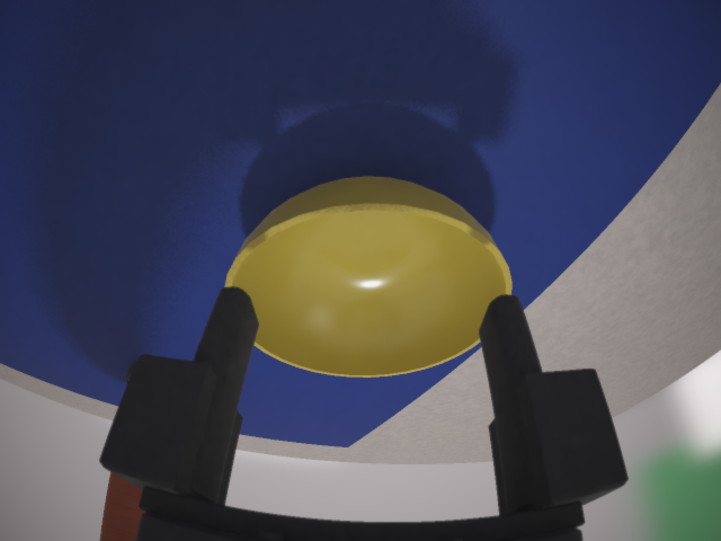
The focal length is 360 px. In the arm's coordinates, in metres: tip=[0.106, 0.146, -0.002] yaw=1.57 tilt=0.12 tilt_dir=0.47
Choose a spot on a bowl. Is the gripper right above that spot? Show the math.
Bowl: pixel (368, 278)
Going straight down, the gripper lands at: (364, 182)
Gap right in the picture ~ 0.003 m
Gap up in the picture ~ -0.085 m
Picture right, in the arm's axes = (cos(yaw), sin(yaw)) = (cos(1.57), sin(1.57)) = (0.001, 1.000)
Picture up, in the arm's axes = (-sin(yaw), cos(yaw)) = (-1.000, 0.001)
Move = gap right * picture right + gap up * picture up = 0.003 * (0.001, 1.000) + (-0.085) * (-1.000, 0.001) = (0.085, 0.003) m
Target = tip + move = (0.106, 0.146) + (0.085, 0.003) = (0.191, 0.149) m
Distance to move = sqrt(0.085**2 + 0.003**2) = 0.085 m
Lined up (within 0.02 m)? 0.085 >= 0.02, so no
